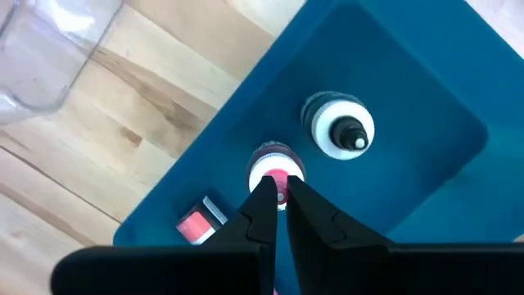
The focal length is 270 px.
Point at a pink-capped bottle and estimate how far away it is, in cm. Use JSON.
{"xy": [275, 167], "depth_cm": 11.9}
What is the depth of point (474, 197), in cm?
19.4
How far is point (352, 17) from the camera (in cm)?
19.7
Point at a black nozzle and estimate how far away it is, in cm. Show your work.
Pixel: (339, 125)
Opposite edges: (330, 133), (366, 133)
Apparent size = 366 - 330 = 36 px
Physical size ≈ 1.5 cm
Depth = focal length × physical size / apparent size = 270 × 1.5 / 36 = 11.2 cm
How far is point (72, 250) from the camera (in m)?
0.264
